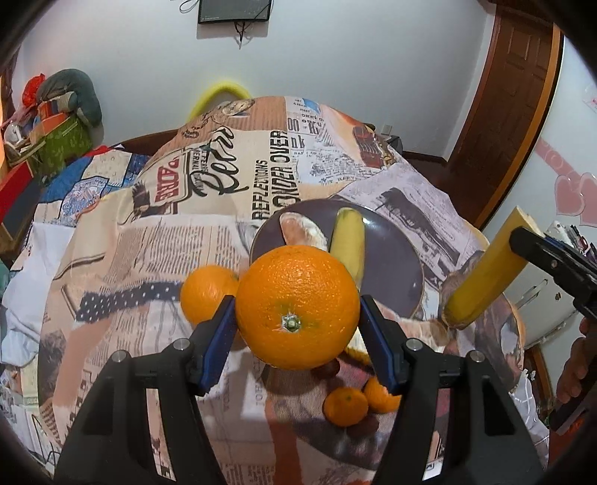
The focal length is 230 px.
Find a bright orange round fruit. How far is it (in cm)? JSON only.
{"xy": [297, 297], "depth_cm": 9.2}
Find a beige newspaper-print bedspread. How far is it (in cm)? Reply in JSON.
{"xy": [247, 159], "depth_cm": 43.8}
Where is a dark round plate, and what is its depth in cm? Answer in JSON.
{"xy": [392, 278], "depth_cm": 24.3}
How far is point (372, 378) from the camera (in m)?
0.156
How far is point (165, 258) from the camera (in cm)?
21.9
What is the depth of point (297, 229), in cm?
25.9
